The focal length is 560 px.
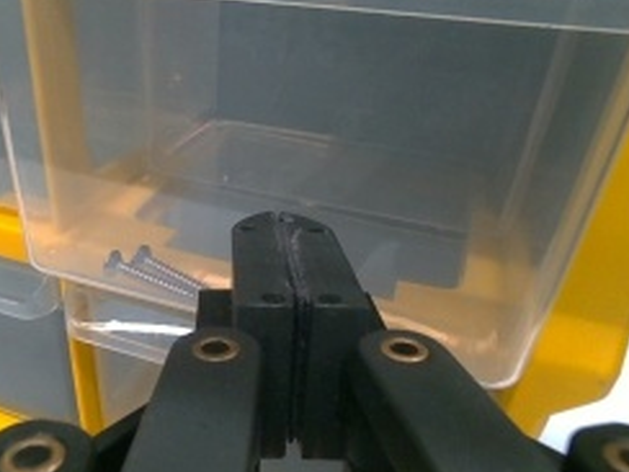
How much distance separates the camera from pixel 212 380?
0.067 metres

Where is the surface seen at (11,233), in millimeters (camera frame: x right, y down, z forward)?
(-85, -1, 148)

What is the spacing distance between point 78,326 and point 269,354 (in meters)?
0.085

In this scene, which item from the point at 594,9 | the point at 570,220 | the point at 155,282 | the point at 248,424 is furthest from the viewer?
the point at 155,282

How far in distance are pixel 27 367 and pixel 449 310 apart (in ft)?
0.486

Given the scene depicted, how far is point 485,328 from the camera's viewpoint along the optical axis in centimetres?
12.9

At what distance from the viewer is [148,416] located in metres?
0.059

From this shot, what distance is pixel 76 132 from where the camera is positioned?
0.444ft

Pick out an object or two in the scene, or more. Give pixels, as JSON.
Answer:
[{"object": "clear drawer", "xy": [359, 107]}]

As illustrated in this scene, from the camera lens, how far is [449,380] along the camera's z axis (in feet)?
0.233

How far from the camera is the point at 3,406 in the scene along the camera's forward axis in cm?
19.9

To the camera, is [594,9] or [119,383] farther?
[119,383]

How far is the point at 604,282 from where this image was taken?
0.369 ft

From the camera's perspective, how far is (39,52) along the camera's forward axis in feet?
0.404

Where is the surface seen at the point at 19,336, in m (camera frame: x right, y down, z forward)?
(-0.100, 0.034, 0.177)

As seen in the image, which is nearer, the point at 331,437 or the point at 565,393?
the point at 331,437

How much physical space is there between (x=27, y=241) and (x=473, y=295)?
11.2 cm

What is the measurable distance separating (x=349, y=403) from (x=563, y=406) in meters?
0.062
